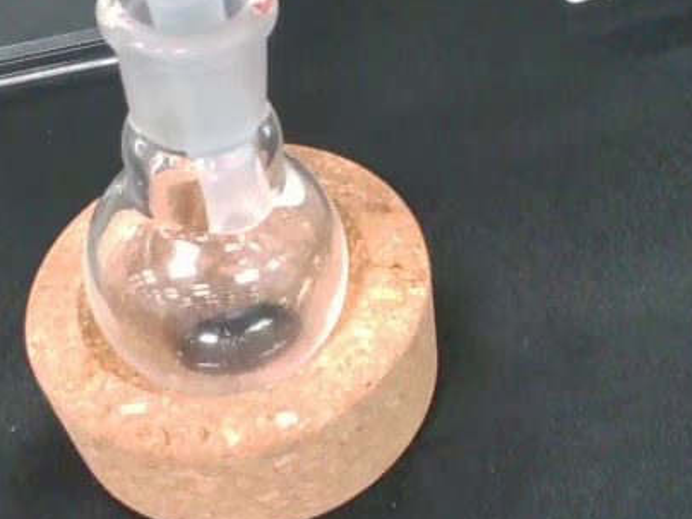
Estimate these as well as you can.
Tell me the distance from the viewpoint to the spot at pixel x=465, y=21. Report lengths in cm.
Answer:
29.6 cm
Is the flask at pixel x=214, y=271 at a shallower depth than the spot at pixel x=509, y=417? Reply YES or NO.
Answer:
YES
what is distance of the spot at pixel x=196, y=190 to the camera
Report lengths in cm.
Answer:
16.8 cm
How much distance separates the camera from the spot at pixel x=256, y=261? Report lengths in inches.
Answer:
7.1 in
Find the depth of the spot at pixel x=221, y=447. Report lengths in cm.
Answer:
17.4 cm
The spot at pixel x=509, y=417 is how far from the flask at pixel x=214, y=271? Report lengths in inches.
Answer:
2.7 in
